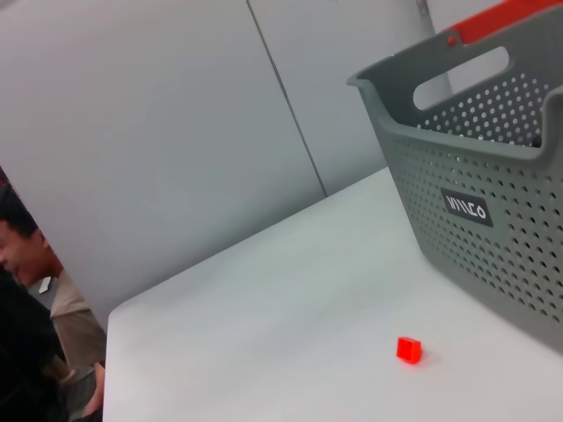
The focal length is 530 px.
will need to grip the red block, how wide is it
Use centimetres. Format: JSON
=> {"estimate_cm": 2.0}
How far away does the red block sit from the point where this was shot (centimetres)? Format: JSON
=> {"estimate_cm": 41.8}
